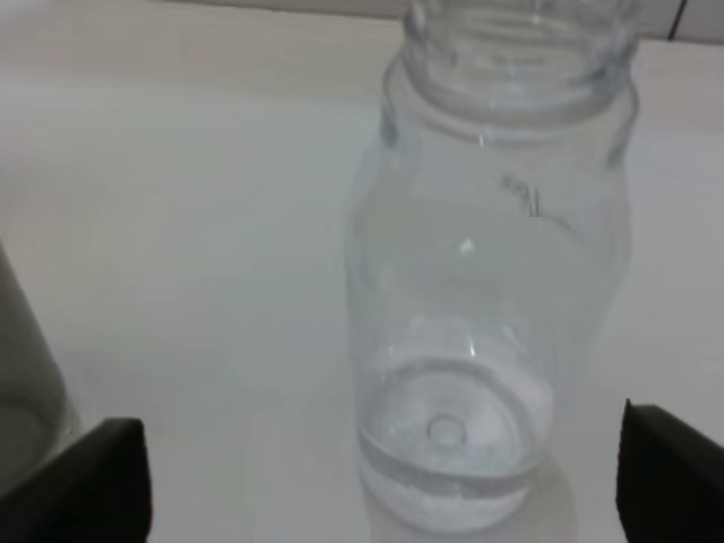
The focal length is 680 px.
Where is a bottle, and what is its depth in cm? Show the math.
Location: (487, 232)
Endpoints: (346, 255), (624, 271)
Apparent size = √((624 - 346)² + (271 - 255)²) = 278 px
Real size ≈ 11.7 cm
Distance from the camera = focal length · real size / apparent size = 680 · 11.7 / 278 = 28.6 cm
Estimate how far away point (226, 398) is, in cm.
24.2
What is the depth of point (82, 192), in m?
0.330
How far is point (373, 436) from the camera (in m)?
0.231
